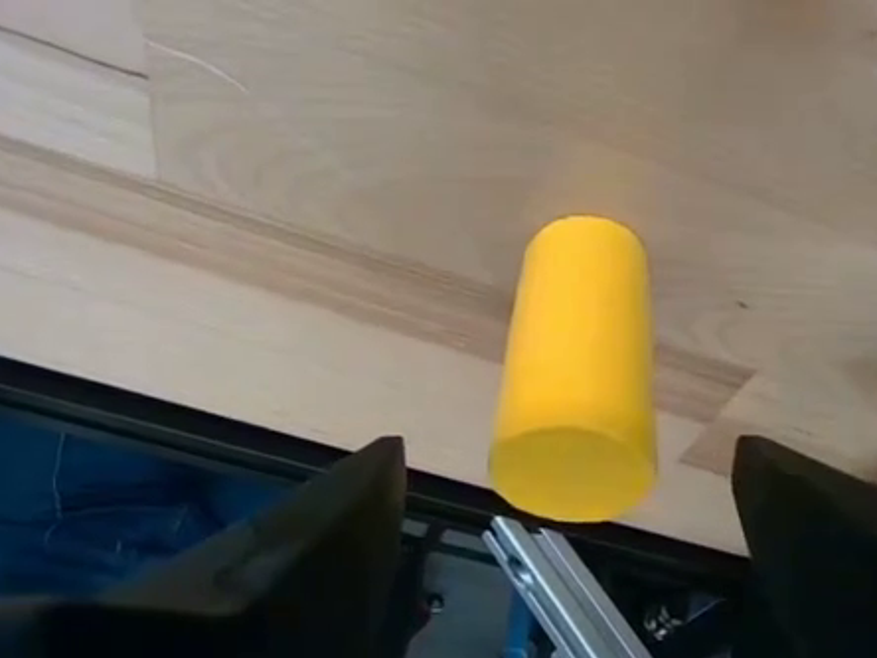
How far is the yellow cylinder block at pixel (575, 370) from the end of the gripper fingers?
~1.7 cm.

